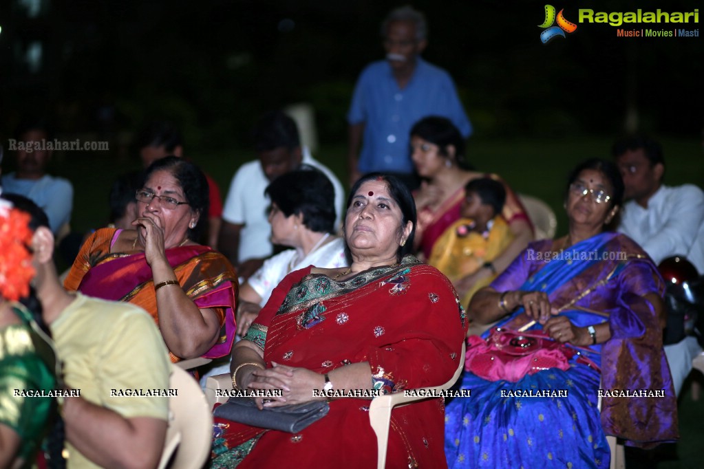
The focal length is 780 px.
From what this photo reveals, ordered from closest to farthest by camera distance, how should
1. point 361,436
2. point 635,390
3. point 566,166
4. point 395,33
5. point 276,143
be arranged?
point 361,436
point 635,390
point 276,143
point 395,33
point 566,166

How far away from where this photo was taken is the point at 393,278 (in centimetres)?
300

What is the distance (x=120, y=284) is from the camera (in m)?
3.20

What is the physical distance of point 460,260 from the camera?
494 centimetres

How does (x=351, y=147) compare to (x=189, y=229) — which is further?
(x=351, y=147)

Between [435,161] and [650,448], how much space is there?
2.50 m

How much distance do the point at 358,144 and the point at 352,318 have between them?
4.04 meters

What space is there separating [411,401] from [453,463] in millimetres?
715

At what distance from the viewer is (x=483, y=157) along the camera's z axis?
18.6 meters

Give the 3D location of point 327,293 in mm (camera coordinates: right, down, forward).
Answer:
(-94, 230, 3062)

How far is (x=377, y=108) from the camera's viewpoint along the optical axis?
21.0 ft

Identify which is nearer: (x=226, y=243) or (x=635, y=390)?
(x=635, y=390)

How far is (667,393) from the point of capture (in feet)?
11.3

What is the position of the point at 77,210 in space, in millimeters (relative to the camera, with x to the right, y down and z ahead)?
(-3997, -356, 11398)

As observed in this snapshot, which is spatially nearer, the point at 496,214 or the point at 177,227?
the point at 177,227

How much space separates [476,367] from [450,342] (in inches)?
27.7

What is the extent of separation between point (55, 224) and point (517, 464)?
12.6 feet

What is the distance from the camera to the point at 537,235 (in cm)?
537

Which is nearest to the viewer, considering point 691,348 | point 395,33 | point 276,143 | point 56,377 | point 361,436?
point 56,377

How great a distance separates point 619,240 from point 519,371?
812 mm

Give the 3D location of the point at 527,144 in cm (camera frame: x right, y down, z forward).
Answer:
(501, -258, 2236)

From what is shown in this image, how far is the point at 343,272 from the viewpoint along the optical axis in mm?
3254

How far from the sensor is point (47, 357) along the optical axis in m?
1.97
